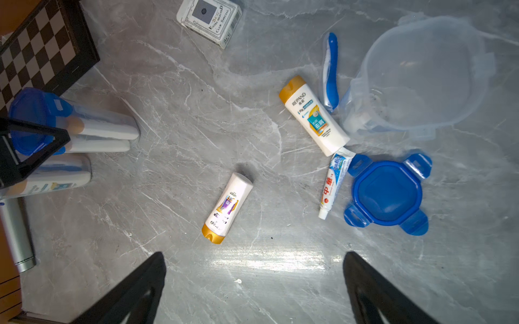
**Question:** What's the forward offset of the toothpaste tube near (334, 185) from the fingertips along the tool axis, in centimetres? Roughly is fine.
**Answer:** 16 centimetres

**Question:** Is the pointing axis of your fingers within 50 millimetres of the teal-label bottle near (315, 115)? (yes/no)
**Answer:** no

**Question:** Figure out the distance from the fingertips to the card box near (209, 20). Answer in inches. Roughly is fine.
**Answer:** 14 inches

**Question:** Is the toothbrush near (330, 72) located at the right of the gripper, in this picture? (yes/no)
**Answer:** yes

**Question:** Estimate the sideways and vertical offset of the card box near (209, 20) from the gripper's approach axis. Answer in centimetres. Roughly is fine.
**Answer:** left 8 centimetres, then up 15 centimetres

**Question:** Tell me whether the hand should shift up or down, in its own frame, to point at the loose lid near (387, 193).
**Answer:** down

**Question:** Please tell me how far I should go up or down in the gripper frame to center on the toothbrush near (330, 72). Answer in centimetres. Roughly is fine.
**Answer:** up 7 centimetres

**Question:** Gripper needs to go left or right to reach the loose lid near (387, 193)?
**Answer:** right

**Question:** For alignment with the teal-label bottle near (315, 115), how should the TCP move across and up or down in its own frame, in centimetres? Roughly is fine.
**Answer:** right 9 centimetres, then up 2 centimetres

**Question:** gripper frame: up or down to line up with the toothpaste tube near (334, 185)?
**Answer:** down

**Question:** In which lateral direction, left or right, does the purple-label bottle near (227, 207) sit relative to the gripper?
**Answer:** left

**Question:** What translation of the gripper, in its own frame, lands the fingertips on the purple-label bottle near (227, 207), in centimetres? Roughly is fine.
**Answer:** left 5 centimetres, then down 12 centimetres, then forward 17 centimetres

